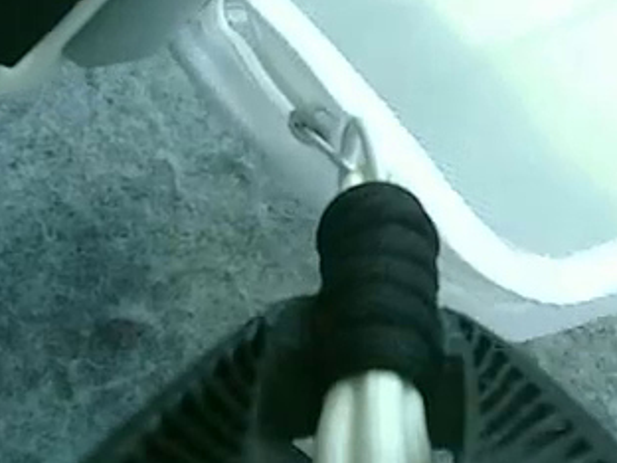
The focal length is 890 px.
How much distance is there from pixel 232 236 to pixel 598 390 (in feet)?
0.361

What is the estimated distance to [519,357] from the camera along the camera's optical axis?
0.113 m

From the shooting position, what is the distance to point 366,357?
11.4 centimetres

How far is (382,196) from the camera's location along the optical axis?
13.0 centimetres

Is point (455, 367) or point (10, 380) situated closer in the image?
point (455, 367)

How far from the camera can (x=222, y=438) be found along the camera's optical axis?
0.332 feet

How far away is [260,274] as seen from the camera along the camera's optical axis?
0.248 m

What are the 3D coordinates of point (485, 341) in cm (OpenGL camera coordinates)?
(2.3, -1.5, -11.8)

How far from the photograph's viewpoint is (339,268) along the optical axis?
0.406 ft

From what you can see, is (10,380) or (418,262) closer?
(418,262)

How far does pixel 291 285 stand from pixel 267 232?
0.017m

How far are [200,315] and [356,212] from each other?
0.392ft

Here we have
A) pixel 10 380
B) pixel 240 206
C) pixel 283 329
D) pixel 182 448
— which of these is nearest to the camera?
pixel 182 448

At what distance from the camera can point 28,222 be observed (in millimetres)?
247

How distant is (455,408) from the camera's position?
0.112 m

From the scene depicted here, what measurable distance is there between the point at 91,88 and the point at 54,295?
66 millimetres

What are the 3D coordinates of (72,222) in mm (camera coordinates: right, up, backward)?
(-62, 3, -248)

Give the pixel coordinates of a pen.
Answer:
(374,260)
